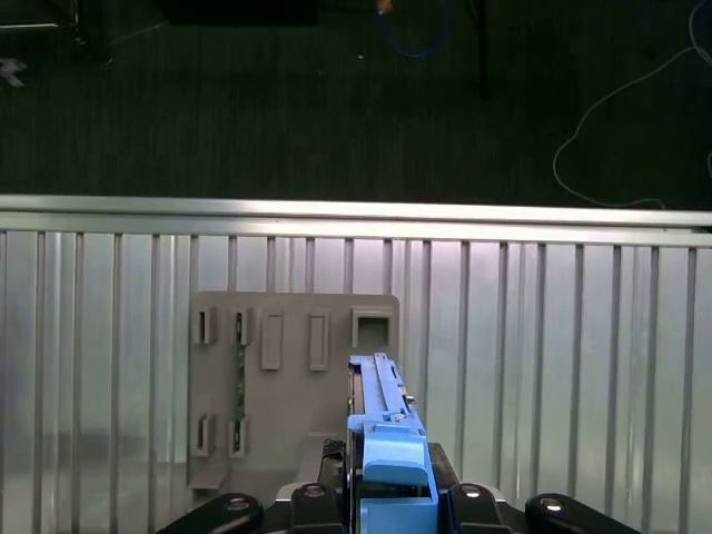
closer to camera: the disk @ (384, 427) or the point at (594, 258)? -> The disk @ (384, 427)
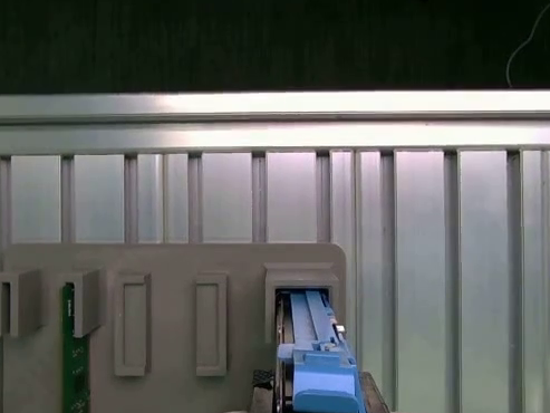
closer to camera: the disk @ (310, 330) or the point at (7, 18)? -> The disk @ (310, 330)
